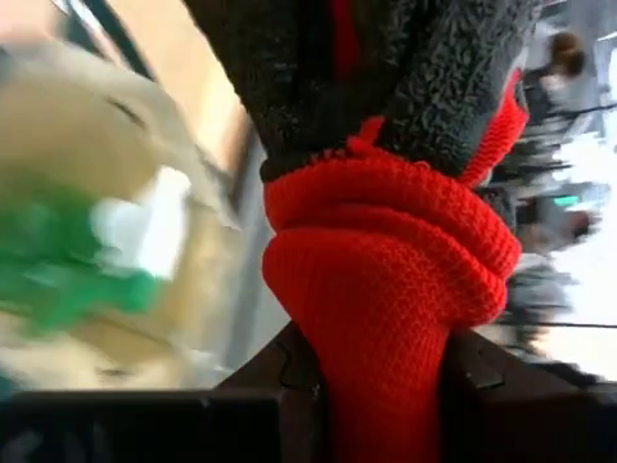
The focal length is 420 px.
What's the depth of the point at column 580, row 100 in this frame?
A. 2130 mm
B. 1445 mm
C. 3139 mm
C.

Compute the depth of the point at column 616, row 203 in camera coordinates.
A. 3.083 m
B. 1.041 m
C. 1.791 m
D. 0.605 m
A.

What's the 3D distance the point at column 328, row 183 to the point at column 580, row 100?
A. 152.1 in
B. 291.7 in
A.

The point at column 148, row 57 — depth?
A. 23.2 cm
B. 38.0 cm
B.

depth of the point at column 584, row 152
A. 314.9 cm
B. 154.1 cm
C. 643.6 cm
A.

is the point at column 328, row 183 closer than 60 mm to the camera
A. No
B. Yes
A.

